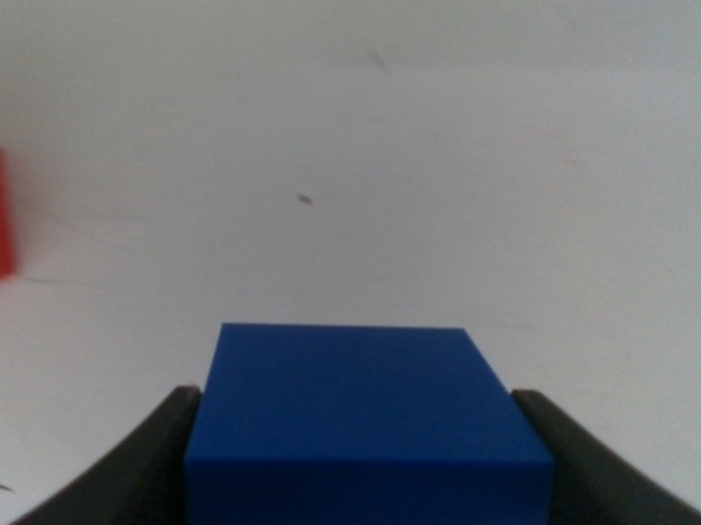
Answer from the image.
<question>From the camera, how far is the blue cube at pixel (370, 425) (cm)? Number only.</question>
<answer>10.7</answer>
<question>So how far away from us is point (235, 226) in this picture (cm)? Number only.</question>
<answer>26.1</answer>
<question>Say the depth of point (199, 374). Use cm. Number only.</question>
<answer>26.4</answer>
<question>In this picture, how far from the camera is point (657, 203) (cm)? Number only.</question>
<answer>27.4</answer>
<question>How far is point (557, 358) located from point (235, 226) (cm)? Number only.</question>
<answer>14.3</answer>
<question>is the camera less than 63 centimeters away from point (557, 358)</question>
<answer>Yep</answer>
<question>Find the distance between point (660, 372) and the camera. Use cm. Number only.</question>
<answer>28.6</answer>
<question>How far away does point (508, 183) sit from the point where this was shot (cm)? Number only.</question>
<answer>26.7</answer>
